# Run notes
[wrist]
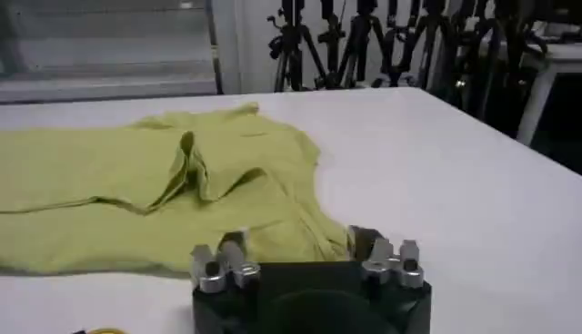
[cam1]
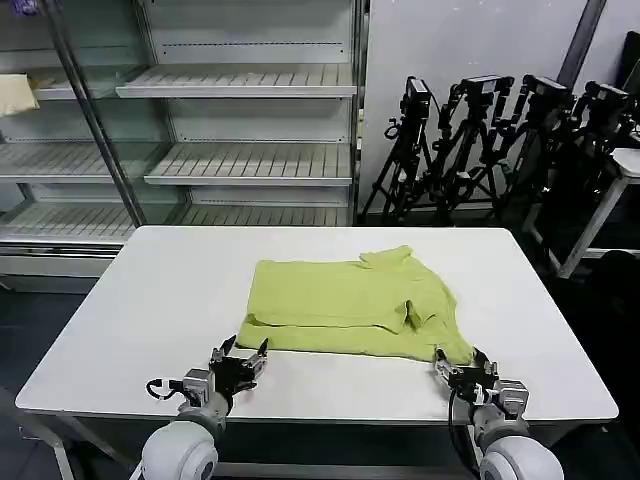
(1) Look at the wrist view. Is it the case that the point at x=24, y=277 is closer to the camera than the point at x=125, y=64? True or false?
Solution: true
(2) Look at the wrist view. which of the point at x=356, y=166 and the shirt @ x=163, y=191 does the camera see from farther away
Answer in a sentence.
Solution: Between the point at x=356, y=166 and the shirt @ x=163, y=191, the one lying at greater depth is the point at x=356, y=166.
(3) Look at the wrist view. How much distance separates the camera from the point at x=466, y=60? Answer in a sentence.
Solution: Measured from the camera, the point at x=466, y=60 is 114.7 centimetres away.
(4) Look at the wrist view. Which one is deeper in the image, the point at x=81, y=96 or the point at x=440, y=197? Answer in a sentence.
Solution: Comparing the point at x=440, y=197 with the point at x=81, y=96, the object at greater depth is the point at x=81, y=96.
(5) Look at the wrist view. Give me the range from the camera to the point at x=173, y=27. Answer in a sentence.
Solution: The point at x=173, y=27 has a depth from the camera of 127.7 centimetres.
